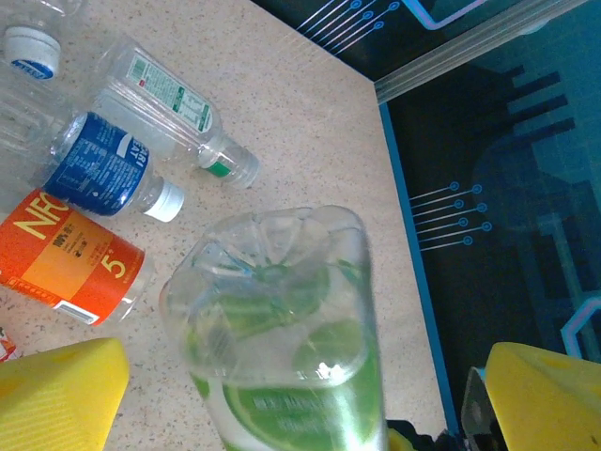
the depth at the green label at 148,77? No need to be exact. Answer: 11 inches
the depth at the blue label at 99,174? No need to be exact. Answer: 9 inches
